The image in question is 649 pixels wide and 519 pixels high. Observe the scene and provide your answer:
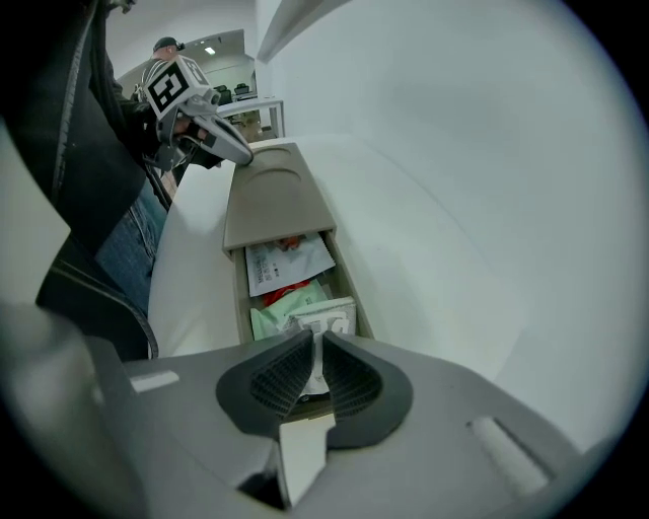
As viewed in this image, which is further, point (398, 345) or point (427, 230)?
point (427, 230)

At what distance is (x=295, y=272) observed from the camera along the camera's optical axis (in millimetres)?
167

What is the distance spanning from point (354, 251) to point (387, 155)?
0.39m

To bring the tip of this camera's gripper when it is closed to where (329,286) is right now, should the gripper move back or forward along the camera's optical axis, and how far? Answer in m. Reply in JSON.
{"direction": "forward", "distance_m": 0.079}

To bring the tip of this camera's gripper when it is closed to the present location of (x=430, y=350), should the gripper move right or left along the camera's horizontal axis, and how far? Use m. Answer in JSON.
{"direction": "right", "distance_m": 0.150}

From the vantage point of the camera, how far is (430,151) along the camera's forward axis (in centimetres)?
27.9

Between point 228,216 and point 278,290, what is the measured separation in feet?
0.34

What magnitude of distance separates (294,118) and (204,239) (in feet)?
5.00

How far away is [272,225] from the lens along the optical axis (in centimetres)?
15.3

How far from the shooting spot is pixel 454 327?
16.9 cm

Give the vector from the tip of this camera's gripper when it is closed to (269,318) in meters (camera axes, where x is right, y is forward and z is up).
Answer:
(-0.046, 0.039, -0.013)

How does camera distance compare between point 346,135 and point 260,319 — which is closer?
point 260,319

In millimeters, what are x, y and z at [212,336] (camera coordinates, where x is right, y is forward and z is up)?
(-135, 154, -101)

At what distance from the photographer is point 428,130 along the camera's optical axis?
258 millimetres

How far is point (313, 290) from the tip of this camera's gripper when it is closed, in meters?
0.07

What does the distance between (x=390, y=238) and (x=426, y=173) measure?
0.24 meters

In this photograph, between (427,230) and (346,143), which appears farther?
(346,143)

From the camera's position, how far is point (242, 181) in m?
0.19

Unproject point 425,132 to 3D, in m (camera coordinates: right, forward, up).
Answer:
(0.253, 0.267, 0.296)

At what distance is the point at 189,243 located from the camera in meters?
0.22

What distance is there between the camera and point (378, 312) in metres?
0.18

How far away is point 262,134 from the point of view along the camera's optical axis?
8.207 feet

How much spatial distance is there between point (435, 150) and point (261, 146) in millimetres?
493

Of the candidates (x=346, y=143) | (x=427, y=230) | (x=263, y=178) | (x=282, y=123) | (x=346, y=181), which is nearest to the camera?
(x=263, y=178)

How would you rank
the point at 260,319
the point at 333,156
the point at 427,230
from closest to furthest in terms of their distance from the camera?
the point at 260,319, the point at 427,230, the point at 333,156

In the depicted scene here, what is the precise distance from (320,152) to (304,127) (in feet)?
2.91

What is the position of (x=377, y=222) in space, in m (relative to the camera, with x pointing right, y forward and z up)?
(0.102, 0.260, 0.058)
